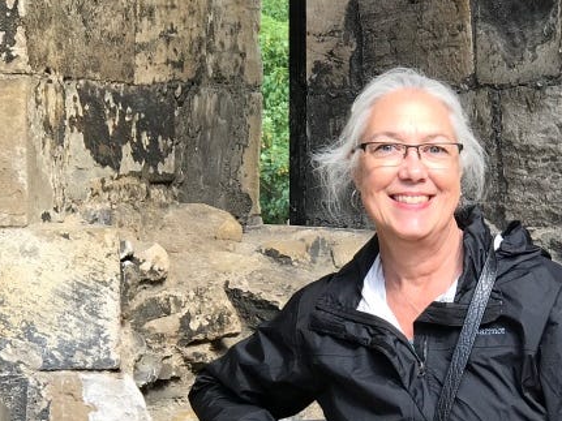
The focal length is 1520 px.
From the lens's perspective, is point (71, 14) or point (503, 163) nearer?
point (71, 14)

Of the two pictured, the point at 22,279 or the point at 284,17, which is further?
the point at 284,17

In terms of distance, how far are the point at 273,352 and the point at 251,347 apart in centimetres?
5

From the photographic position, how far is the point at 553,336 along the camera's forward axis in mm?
2207

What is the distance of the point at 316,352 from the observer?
2389 millimetres

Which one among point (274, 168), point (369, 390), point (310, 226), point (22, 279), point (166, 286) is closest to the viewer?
point (369, 390)

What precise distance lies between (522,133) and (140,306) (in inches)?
45.2

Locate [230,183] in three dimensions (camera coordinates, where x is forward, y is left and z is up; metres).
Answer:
(4.28, 0.14, 0.08)

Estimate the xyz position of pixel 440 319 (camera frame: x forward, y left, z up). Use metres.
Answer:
(2.26, -0.24, -0.16)

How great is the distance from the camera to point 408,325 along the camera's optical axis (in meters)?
2.40

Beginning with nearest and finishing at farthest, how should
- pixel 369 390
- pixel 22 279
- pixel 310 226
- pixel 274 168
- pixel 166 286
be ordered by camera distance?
1. pixel 369 390
2. pixel 22 279
3. pixel 166 286
4. pixel 310 226
5. pixel 274 168

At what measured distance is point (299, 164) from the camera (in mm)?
4819

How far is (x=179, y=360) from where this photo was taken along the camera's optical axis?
3.62 meters

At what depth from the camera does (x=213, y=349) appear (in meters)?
3.71

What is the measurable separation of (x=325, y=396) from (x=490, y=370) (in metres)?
0.32

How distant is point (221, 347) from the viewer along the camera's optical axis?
3.73 metres

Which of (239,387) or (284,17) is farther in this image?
(284,17)

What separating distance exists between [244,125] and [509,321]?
220 centimetres

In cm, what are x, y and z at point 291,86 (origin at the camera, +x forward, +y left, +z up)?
(485, -3, 40)

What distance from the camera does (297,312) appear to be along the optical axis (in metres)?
2.48

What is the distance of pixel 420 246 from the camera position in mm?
2423

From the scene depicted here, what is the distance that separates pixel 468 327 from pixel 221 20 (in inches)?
82.9

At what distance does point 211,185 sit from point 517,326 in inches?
79.8
